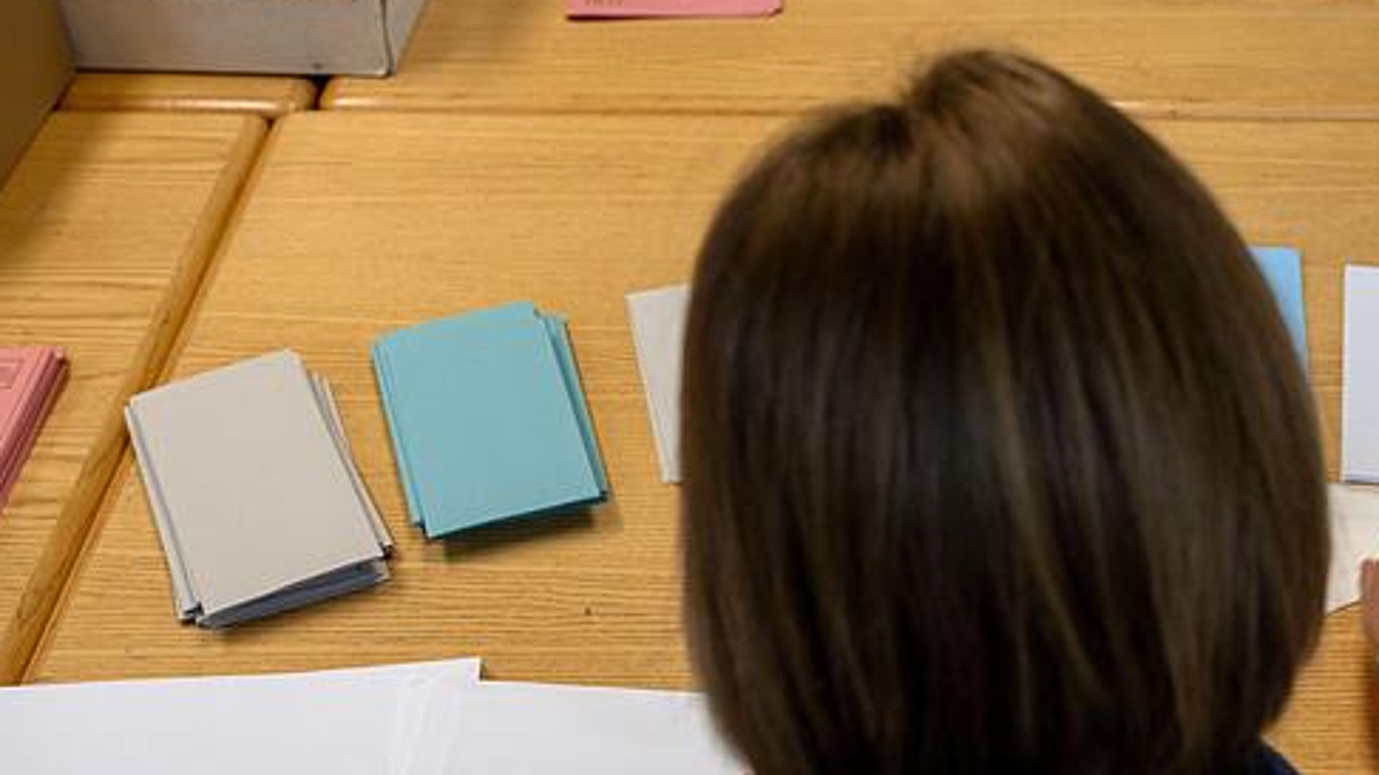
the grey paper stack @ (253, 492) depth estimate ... 5 feet.
